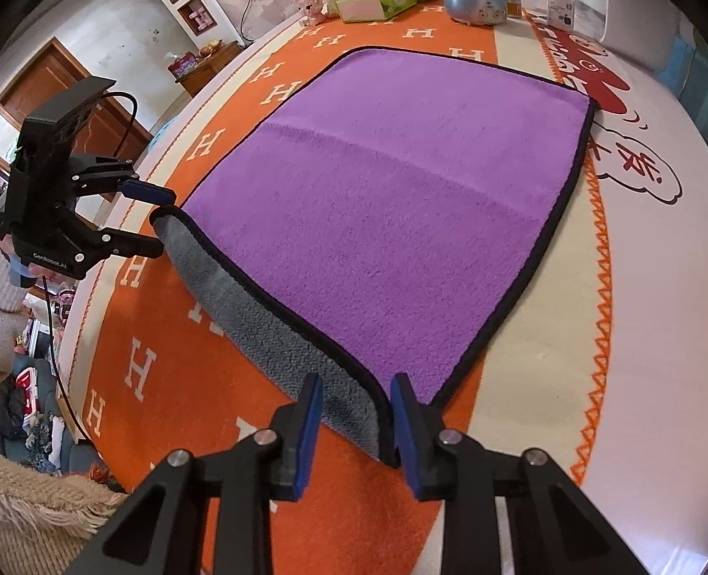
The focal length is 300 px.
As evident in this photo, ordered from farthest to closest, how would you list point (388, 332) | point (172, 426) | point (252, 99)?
point (252, 99), point (172, 426), point (388, 332)

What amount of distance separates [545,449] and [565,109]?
265mm

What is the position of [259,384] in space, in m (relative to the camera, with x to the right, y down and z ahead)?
(-0.058, 0.058, 0.164)

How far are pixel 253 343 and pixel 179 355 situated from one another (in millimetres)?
85

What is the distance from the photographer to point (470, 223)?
160mm

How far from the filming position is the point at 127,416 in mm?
188

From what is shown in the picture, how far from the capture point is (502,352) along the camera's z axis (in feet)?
0.437

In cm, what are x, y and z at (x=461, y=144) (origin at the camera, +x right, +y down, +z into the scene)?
(7.7, -10.5, 18.4)

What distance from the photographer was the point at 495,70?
0.693ft

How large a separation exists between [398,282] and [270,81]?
374 millimetres

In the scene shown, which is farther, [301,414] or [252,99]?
[252,99]

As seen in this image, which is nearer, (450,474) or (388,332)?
(450,474)

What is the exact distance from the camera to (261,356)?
15.6 cm

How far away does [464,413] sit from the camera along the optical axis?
0.128m

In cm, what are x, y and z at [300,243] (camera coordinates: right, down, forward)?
(-3.5, -2.9, 18.9)

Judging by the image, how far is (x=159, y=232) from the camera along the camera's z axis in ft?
0.750

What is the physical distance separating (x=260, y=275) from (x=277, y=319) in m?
0.051

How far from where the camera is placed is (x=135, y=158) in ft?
7.949

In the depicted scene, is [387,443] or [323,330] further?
[323,330]

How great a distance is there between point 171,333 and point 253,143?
0.197 m

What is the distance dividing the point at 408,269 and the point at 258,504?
136mm

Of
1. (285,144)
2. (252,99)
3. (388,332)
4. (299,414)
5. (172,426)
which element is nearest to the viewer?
(299,414)

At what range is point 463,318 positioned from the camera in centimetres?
14.2
